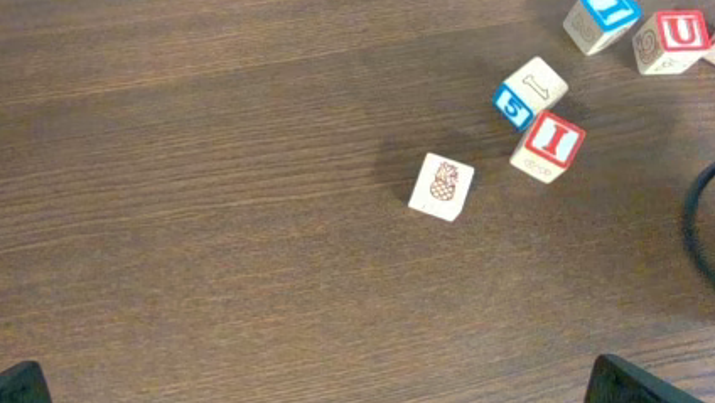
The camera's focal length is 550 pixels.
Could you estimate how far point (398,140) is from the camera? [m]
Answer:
Approx. 0.379 metres.
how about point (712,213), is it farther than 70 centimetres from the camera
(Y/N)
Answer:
N.
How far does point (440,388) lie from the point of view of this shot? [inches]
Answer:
Approx. 13.2 inches.
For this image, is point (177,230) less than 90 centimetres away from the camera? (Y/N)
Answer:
Y.
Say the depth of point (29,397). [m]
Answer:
Approx. 0.085 metres.
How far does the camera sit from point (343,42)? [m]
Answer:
Approx. 0.399 metres.
